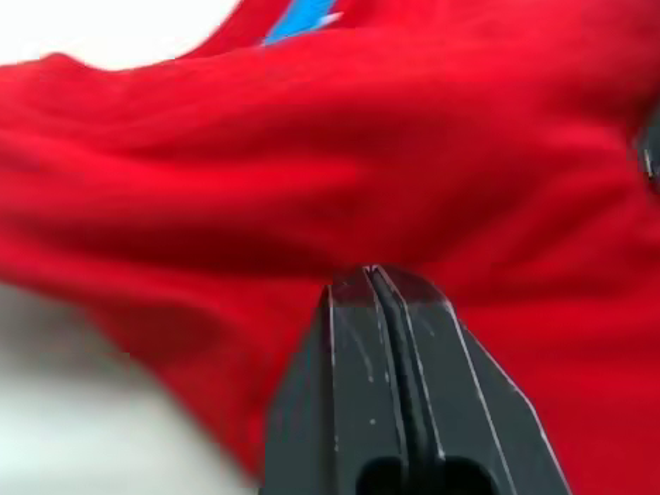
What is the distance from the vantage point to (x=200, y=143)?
10.3 cm

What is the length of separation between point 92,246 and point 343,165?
0.151 ft

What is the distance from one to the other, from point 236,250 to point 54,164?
0.038 meters

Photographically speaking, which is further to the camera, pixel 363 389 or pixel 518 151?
pixel 518 151

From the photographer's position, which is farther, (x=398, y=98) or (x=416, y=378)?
(x=398, y=98)

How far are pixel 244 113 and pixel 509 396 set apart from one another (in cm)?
6.8

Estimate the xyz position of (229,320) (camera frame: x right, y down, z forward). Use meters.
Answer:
(-0.017, 0.012, 0.094)

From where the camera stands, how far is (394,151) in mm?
99

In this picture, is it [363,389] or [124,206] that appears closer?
[363,389]

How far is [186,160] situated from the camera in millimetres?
102

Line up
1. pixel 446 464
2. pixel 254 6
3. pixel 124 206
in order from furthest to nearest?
pixel 254 6
pixel 124 206
pixel 446 464

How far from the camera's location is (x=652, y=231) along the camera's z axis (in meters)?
0.106

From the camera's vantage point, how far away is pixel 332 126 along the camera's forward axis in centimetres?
10.0

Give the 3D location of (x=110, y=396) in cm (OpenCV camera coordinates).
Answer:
(-4.0, 2.7, 10.0)

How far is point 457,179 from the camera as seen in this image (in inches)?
3.95

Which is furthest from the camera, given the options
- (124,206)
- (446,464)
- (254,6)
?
(254,6)

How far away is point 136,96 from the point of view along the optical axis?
0.117 metres

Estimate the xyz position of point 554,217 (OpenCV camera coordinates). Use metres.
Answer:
(0.042, -0.006, 0.104)

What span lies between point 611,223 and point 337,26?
0.290 feet

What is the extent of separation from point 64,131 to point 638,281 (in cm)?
11.4

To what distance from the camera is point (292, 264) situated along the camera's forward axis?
0.100 m

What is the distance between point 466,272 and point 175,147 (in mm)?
59

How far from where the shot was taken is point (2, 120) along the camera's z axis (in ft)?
0.361
